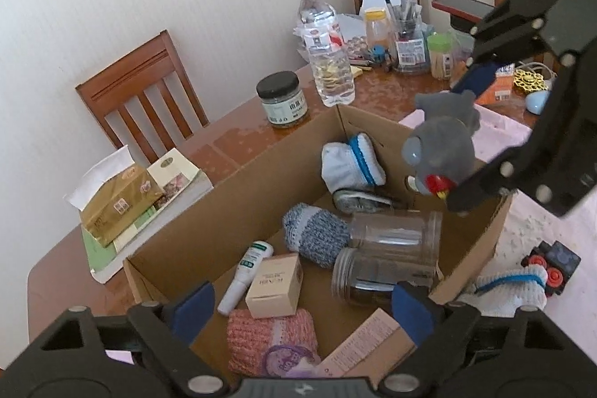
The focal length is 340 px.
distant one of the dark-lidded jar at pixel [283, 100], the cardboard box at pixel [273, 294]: The dark-lidded jar.
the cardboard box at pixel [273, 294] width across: 2 inches.
